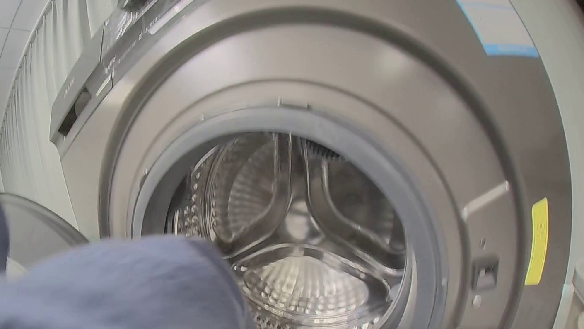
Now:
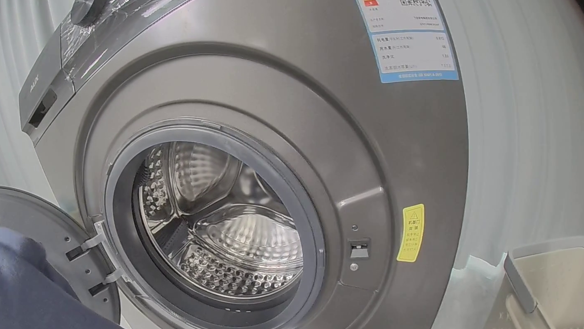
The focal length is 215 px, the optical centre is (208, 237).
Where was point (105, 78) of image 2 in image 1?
[150, 66]
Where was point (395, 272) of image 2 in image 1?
[520, 301]
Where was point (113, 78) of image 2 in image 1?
[160, 64]
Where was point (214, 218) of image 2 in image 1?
[254, 261]
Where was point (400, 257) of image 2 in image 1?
[527, 280]
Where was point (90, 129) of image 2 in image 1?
[125, 131]
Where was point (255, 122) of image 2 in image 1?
[350, 101]
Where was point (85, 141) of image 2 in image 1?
[117, 146]
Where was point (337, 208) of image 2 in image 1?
[461, 215]
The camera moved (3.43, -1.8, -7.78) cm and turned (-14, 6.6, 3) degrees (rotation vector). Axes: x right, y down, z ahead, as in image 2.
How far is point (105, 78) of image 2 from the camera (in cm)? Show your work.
Match in image 1: (150, 66)
Lens distortion: too large to triangulate
Depth: about 19.6 cm
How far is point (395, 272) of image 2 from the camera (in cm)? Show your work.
Match in image 1: (520, 301)
Lens distortion: too large to triangulate
Depth: about 16.4 cm
